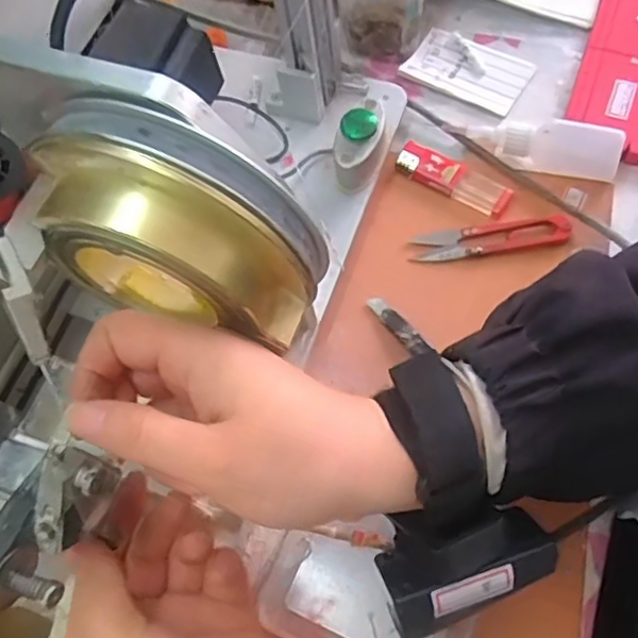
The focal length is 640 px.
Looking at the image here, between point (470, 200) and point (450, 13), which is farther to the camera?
point (450, 13)

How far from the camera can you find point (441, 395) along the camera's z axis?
0.245 m

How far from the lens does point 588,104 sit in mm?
445

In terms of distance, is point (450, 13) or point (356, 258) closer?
point (356, 258)

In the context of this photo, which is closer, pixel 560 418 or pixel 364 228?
pixel 560 418

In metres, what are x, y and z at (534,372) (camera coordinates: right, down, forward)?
(0.083, 0.021, 0.239)

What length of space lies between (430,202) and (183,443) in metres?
0.270

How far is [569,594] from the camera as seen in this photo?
32.3cm

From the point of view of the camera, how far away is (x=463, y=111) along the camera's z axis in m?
0.464

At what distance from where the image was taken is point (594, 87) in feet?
1.478

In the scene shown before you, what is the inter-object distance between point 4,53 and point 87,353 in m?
0.109

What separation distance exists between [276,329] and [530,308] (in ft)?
0.344

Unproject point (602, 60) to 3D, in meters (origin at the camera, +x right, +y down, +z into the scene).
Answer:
(0.206, -0.187, 0.457)

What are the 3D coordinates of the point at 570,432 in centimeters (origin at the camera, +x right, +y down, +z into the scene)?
(9.7, 4.3, 23.9)

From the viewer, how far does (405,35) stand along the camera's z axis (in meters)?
0.474

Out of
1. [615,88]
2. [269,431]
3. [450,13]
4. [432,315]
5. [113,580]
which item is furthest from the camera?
[450,13]

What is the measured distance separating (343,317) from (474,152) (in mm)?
154

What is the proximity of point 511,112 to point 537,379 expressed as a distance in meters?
0.288

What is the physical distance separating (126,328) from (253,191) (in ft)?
0.243

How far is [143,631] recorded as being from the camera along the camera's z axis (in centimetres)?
24.7

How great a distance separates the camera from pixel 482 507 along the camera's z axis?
25.1 centimetres

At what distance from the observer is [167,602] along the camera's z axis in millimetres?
288

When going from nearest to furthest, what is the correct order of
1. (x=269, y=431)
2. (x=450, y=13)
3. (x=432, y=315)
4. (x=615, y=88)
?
(x=269, y=431)
(x=432, y=315)
(x=615, y=88)
(x=450, y=13)
